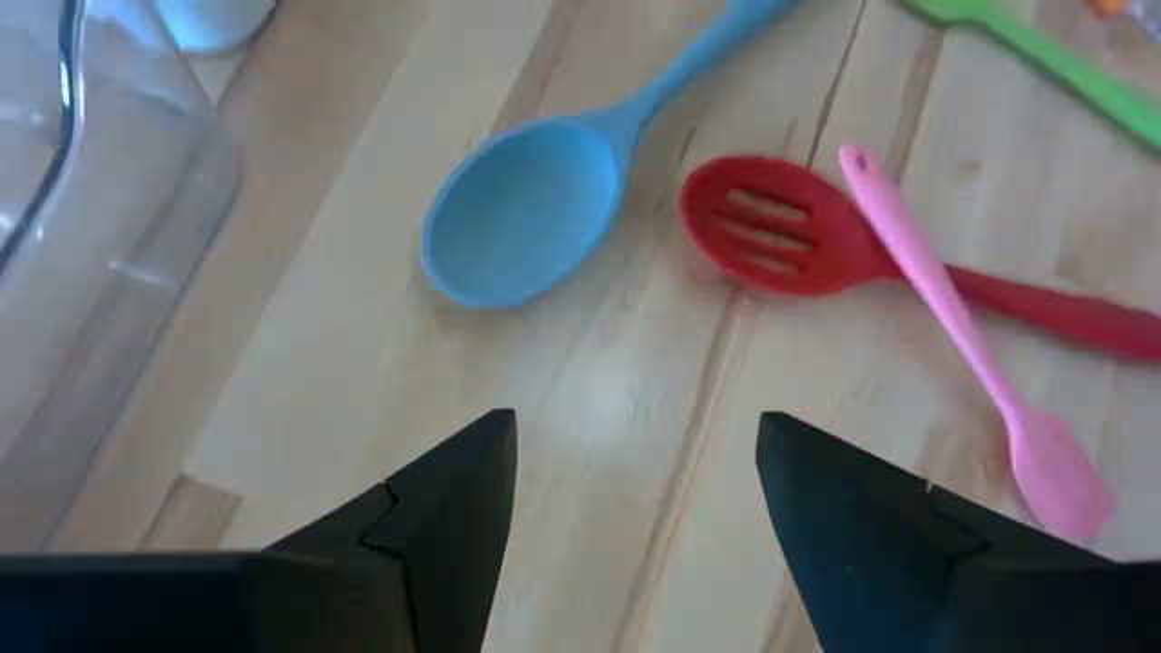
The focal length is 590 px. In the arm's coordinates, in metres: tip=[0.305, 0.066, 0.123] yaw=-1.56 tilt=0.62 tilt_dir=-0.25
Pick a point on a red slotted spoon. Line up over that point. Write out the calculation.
Red slotted spoon: pixel (775, 225)
Spot straight below the gripper: (556, 456)
Error right in the picture: about 0.086 m
Error up in the picture: about 0.092 m
Picture right, in the arm's axes = (cos(yaw), sin(yaw)) = (cos(-1.56), sin(-1.56)) = (0.011, -1.000)
Picture up, in the arm's axes = (-sin(yaw), cos(yaw)) = (1.000, 0.011)
Move = error right * picture right + error up * picture up = 0.086 * (0.011, -1.000) + 0.092 * (1.000, 0.011) = (0.093, -0.085) m
Target = tip + move = (0.305, 0.066) + (0.093, -0.085) = (0.398, -0.019) m
Distance to move = sqrt(0.093^2 + (-0.085)^2) = 0.126 m
Lined up already (within 0.02 m)? 0.126 >= 0.02, so no
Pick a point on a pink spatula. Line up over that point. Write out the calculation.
Pink spatula: pixel (1071, 497)
Spot straight below the gripper: (556, 456)
Error right in the picture: about 0.226 m
Error up in the picture: about -0.016 m
Picture right, in the arm's axes = (cos(yaw), sin(yaw)) = (cos(-1.56), sin(-1.56)) = (0.011, -1.000)
Picture up, in the arm's axes = (-sin(yaw), cos(yaw)) = (1.000, 0.011)
Move = error right * picture right + error up * picture up = 0.226 * (0.011, -1.000) + (-0.016) * (1.000, 0.011) = (-0.014, -0.226) m
Target = tip + move = (0.305, 0.066) + (-0.014, -0.226) = (0.291, -0.160) m
Distance to move = sqrt((-0.014)^2 + (-0.226)^2) = 0.226 m
Lined up already (within 0.02 m)? 0.226 >= 0.02, so no
